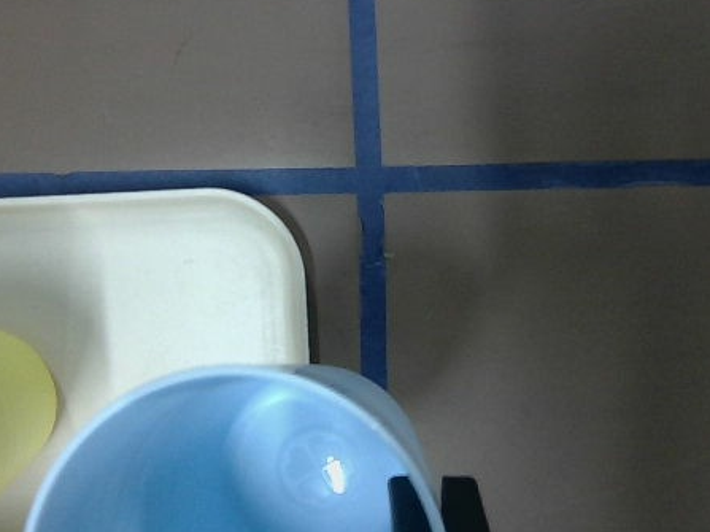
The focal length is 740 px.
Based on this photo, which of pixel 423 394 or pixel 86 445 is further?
pixel 423 394

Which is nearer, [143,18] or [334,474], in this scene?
[334,474]

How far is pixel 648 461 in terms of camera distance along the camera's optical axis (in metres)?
0.28

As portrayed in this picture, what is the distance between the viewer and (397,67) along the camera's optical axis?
0.906 ft

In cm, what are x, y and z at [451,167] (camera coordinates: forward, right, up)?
(27.7, 3.7, 3.7)

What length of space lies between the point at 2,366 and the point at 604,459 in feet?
0.73

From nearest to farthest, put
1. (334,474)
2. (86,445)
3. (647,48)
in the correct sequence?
(86,445) < (334,474) < (647,48)

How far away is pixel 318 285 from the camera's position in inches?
11.16

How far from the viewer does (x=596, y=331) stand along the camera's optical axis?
0.911ft

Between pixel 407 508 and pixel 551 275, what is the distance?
0.16 meters

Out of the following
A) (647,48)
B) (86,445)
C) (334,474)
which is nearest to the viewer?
(86,445)

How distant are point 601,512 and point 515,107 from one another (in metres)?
0.16

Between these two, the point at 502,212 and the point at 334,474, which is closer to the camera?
the point at 334,474

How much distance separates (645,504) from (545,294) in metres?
0.09

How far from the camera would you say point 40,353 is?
11.40 inches

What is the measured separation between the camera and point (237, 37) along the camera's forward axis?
279mm

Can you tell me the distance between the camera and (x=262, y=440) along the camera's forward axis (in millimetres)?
213

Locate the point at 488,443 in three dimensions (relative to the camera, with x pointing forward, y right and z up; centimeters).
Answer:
(28.3, 5.1, -6.9)

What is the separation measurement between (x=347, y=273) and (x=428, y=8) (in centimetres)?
10.4

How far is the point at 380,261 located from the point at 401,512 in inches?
5.84

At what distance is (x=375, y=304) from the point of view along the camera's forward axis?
283 millimetres

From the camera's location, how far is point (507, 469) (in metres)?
0.28

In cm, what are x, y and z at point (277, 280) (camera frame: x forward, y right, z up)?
(27.9, -2.9, -0.5)
